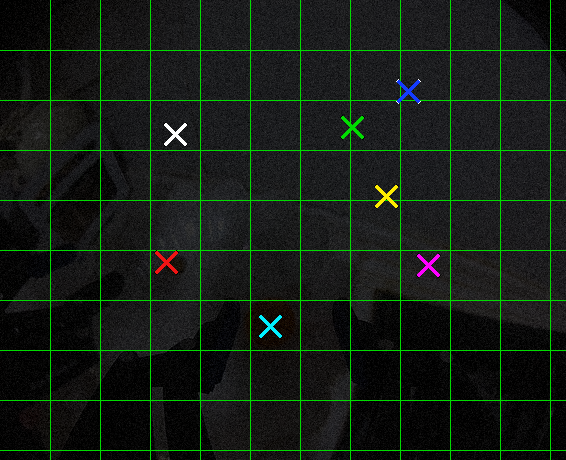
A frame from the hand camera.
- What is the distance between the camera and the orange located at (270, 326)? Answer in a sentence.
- In this image, the depth of the orange located at (270, 326) is roughly 7.0in.
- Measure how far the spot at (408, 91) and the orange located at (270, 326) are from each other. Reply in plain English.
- Straight-line distance, the spot at (408, 91) to the orange located at (270, 326): 9.1in.
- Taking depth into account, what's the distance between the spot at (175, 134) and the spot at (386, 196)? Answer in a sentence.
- The distance separating the spot at (175, 134) and the spot at (386, 196) is roughly 10.8in.
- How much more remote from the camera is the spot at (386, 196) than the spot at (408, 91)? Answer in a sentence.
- The distance from the camera to the spot at (386, 196) minus the distance to the spot at (408, 91) comes out to 3.6in.
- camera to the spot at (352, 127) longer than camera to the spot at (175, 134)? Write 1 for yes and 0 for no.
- 0
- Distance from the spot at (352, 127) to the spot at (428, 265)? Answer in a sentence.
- The spot at (352, 127) lies at a distance from the spot at (428, 265) of about 8.0in.
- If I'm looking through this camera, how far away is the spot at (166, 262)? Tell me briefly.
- The camera is separated from the spot at (166, 262) by 9.4in.
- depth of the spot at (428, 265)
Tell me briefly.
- The spot at (428, 265) lies at roughly 9.8in from the camera.
